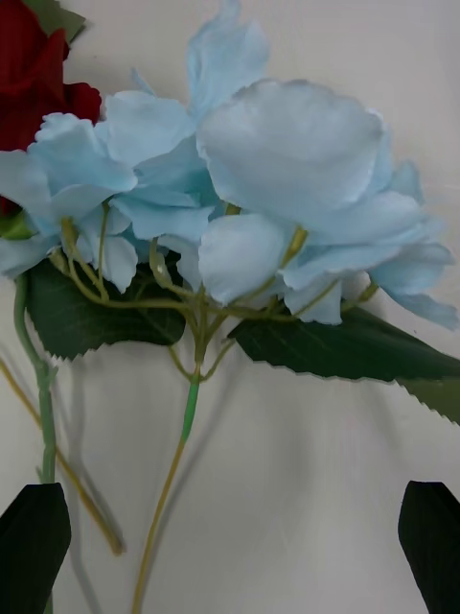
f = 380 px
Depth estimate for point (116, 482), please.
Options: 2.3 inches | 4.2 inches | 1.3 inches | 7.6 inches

7.6 inches

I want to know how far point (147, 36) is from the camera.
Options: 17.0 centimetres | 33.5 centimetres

17.0 centimetres

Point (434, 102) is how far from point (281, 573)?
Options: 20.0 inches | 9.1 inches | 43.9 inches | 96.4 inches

9.1 inches

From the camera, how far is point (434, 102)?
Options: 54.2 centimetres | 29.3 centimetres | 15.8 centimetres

15.8 centimetres

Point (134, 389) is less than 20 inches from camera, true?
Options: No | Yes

Yes

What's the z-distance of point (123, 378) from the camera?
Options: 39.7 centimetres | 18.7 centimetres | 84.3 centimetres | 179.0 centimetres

18.7 centimetres

